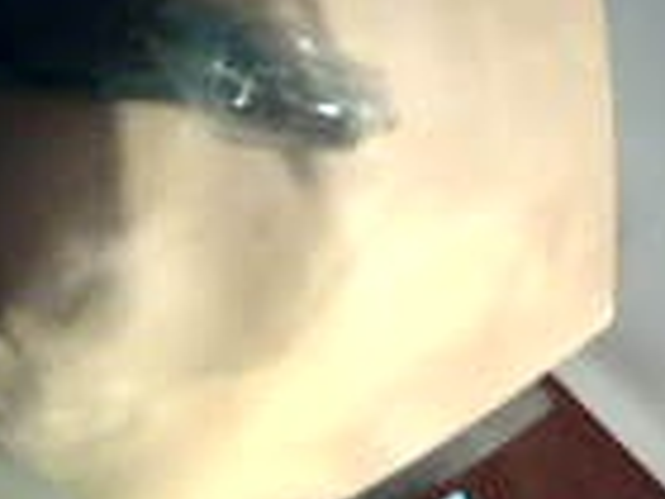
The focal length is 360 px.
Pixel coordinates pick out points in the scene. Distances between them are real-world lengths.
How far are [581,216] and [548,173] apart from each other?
0.089 ft

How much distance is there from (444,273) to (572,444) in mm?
1455

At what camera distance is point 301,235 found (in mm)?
88

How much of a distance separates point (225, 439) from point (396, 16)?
128mm

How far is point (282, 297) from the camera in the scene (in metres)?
0.095

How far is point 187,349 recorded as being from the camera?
95mm

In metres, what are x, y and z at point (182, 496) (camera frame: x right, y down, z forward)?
(-0.065, 0.091, 0.122)

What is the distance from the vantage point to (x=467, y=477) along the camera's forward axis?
1190 millimetres

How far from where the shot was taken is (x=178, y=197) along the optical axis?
7.9cm

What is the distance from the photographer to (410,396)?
0.404 feet

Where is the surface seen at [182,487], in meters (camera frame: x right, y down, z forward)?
(-0.062, 0.084, 0.119)

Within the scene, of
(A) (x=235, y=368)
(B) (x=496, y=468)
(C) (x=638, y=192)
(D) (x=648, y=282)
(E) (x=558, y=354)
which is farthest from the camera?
(B) (x=496, y=468)

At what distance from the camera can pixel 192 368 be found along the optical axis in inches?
3.86

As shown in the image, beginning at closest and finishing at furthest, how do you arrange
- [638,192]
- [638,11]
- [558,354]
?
[558,354] → [638,11] → [638,192]

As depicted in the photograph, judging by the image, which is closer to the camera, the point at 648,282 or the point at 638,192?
the point at 638,192

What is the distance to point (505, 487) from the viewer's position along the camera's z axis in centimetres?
107.4

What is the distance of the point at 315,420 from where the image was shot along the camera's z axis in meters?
0.117

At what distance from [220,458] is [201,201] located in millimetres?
89

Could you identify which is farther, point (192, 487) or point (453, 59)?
point (192, 487)

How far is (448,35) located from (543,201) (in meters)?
0.060

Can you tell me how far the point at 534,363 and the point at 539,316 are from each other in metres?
0.030

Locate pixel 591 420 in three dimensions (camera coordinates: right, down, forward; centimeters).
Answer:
(94.9, 68.8, 103.5)

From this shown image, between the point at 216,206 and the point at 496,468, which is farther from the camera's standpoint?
the point at 496,468
